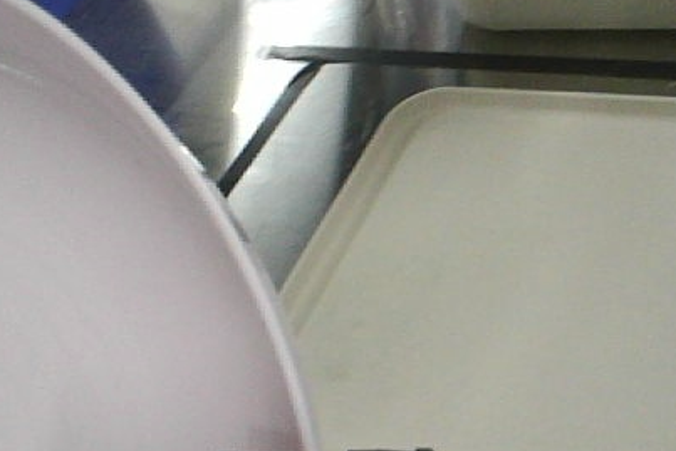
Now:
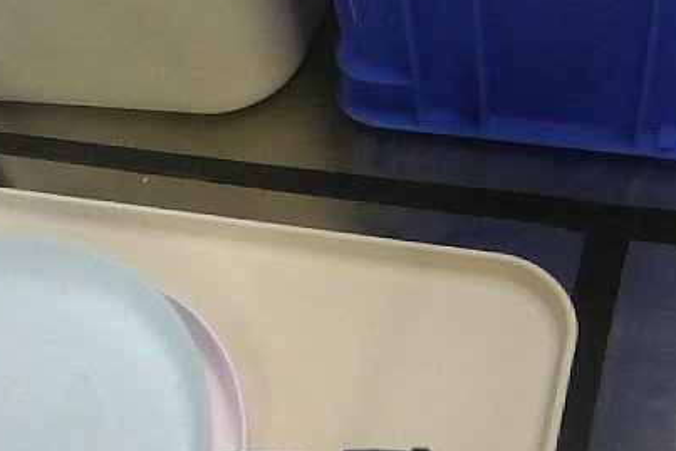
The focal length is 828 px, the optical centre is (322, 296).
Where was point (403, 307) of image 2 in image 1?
out of view
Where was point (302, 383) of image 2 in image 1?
out of view
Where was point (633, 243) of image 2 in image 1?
out of view
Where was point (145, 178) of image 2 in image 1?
[674, 83]
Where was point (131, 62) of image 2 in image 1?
out of view
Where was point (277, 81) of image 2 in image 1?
out of view
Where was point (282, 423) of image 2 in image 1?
out of view
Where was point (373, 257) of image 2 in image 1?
out of view
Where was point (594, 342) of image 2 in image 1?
out of view
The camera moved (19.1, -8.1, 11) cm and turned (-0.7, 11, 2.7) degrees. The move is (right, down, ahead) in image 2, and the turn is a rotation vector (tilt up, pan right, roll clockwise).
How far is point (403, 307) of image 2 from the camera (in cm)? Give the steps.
Match in image 1: out of view, so can't triangulate
Depth ≈ 32.7 cm
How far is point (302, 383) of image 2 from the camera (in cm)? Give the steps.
Match in image 1: out of view, so can't triangulate
Depth ≈ 31.6 cm
